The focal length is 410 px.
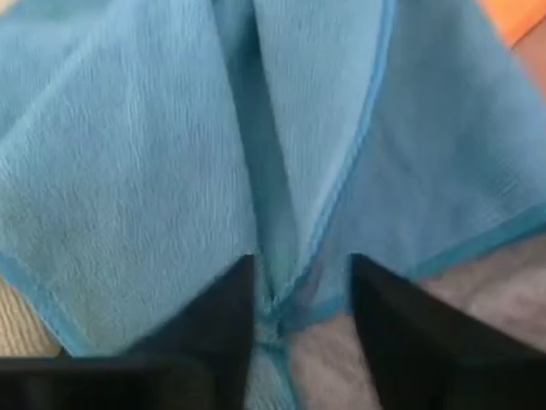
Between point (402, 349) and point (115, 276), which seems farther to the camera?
point (115, 276)

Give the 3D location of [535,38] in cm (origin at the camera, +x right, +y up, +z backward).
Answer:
(10.0, 6.4, -15.5)

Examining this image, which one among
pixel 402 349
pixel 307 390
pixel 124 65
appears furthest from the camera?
pixel 124 65

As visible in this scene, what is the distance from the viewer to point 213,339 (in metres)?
0.063

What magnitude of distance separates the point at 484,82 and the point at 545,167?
33mm

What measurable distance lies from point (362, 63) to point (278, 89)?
2.9cm

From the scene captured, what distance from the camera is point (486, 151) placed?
127 mm

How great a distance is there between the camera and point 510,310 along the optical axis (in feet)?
0.375

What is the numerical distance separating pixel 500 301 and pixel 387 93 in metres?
0.079

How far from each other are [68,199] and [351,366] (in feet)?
0.355

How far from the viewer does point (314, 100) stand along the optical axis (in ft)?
0.441

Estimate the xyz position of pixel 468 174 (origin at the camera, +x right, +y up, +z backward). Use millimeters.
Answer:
(63, 10, -131)

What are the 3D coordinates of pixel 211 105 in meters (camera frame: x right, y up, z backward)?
(-0.022, 0.035, -0.143)

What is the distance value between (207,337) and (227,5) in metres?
0.150

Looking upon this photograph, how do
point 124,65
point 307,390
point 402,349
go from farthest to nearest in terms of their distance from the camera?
point 124,65 > point 307,390 > point 402,349

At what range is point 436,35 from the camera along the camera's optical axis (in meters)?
0.141

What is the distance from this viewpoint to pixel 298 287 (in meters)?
0.134

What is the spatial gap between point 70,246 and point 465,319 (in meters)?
0.123

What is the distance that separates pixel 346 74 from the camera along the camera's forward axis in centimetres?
13.2

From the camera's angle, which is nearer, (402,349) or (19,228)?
(402,349)

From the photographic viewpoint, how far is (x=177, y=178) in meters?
0.139

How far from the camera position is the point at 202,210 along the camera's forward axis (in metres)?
0.138

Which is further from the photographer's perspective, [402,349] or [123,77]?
[123,77]
